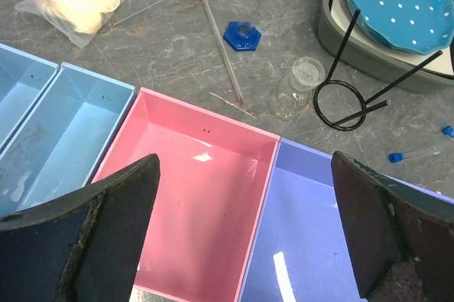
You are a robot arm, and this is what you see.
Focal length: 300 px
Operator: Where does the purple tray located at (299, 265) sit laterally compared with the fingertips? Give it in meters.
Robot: Approximately 0.059 m to the right.
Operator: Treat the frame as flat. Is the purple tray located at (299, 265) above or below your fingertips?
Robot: In the frame, the purple tray located at (299, 265) is below the fingertips.
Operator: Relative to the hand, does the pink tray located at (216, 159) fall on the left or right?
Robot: Left.
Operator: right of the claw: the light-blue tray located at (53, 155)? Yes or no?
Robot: no
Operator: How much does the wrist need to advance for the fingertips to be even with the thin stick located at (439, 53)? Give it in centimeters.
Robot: Around 19.9 cm to go.
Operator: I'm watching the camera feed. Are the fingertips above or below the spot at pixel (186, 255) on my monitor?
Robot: In the shot, the fingertips are above the spot at pixel (186, 255).
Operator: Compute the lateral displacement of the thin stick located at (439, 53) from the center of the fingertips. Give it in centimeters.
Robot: Just about 22.1 cm to the right.
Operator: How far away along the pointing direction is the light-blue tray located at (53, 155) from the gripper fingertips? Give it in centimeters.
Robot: Estimated 9.9 cm.
